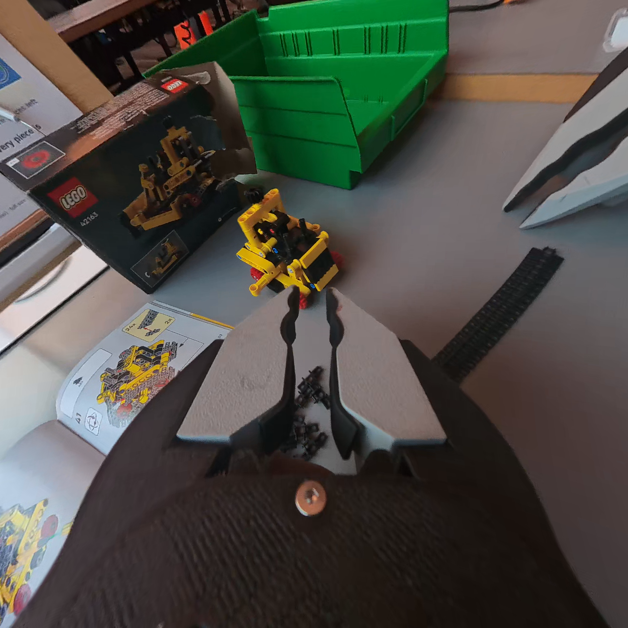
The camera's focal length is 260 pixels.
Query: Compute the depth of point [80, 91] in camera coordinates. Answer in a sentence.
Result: In this image, the depth of point [80, 91] is roughly 23.4 cm.
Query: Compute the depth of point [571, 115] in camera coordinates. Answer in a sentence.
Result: In this image, the depth of point [571, 115] is roughly 19.2 cm.
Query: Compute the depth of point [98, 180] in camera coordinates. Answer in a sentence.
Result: In this image, the depth of point [98, 180] is roughly 18.1 cm.
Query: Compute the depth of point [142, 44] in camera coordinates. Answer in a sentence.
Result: In this image, the depth of point [142, 44] is roughly 134.5 cm.
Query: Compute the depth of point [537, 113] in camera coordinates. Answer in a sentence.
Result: In this image, the depth of point [537, 113] is roughly 29.0 cm.
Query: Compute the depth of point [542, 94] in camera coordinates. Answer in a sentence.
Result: In this image, the depth of point [542, 94] is roughly 29.5 cm.
